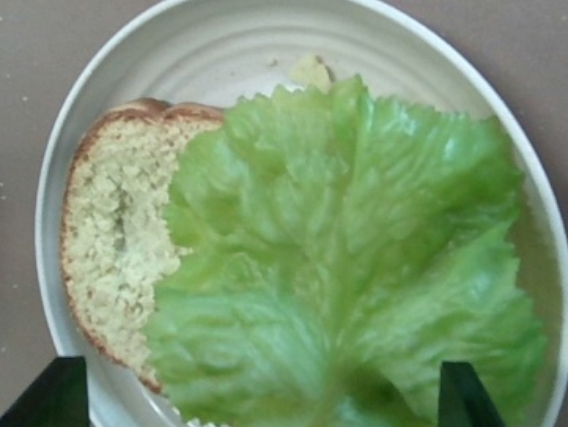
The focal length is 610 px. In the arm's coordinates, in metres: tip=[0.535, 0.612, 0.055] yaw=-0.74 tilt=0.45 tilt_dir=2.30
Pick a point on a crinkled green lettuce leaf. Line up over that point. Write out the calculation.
Crinkled green lettuce leaf: pixel (342, 218)
Where the gripper would land: (269, 375)
Offset right in the picture ≈ 0.019 m
Offset up in the picture ≈ 0.043 m
Picture right, in the arm's axes = (cos(yaw), sin(yaw)) = (cos(-0.74), sin(-0.74)) = (0.738, -0.674)
Picture up, in the arm's axes = (-sin(yaw), cos(yaw)) = (0.674, 0.738)
Move = offset right × picture right + offset up × picture up = 0.019 × (0.738, -0.674) + 0.043 × (0.674, 0.738) = (0.043, 0.019) m
Target = tip + move = (0.535, 0.612) + (0.043, 0.019) = (0.578, 0.631) m
Length of the move = √(0.043² + 0.019²) = 0.047 m
Already lined up (within 0.02 m)? 0.047 ≥ 0.02, so no
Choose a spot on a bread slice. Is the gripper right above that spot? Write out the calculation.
Bread slice: pixel (118, 249)
Where the gripper would land: (269, 375)
Offset right in the picture ≈ -0.088 m
Offset up in the picture ≈ 0.019 m
Picture right, in the arm's axes = (cos(yaw), sin(yaw)) = (cos(-0.74), sin(-0.74)) = (0.738, -0.674)
Picture up, in the arm's axes = (-sin(yaw), cos(yaw)) = (0.674, 0.738)
Move = offset right × picture right + offset up × picture up = -0.088 × (0.738, -0.674) + 0.019 × (0.674, 0.738) = (-0.052, 0.073) m
Target = tip + move = (0.535, 0.612) + (-0.052, 0.073) = (0.483, 0.685) m
Length of the move = √((-0.052)² + 0.073²) = 0.090 m
Lined up (within 0.02 m)? 0.090 ≥ 0.02, so no
